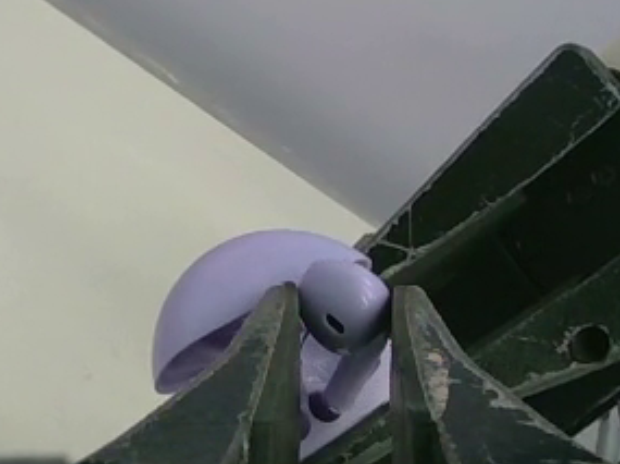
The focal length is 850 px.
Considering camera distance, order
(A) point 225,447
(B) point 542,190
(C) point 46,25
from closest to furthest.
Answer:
(A) point 225,447, (B) point 542,190, (C) point 46,25

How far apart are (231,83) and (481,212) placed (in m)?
0.661

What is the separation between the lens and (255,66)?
0.807m

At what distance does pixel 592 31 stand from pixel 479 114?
4.82 inches

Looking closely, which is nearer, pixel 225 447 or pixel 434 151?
pixel 225 447

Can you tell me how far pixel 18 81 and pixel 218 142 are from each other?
6.65 inches

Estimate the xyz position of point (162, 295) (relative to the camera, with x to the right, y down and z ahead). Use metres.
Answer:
(-0.100, 0.043, 0.591)

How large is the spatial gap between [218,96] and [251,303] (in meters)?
0.704

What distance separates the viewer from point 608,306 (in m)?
0.178

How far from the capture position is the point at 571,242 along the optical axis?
20.5 cm

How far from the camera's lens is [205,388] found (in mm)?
100

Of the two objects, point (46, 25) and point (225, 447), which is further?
point (46, 25)

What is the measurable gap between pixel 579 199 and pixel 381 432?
0.077m

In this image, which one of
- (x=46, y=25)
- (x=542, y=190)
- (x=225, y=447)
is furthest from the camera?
(x=46, y=25)

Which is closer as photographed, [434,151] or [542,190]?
[542,190]

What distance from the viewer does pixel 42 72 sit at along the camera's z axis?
70.2 centimetres

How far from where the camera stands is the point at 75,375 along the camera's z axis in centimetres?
51.7

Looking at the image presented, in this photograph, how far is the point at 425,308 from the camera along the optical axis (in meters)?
0.130

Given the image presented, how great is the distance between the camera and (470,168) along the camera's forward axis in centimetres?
19.6

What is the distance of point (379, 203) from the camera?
827 mm

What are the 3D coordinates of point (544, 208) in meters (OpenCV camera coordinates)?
(0.058, -0.006, 0.207)

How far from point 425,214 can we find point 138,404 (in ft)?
1.211

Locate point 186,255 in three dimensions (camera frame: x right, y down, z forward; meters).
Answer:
(-0.089, 0.017, 0.626)
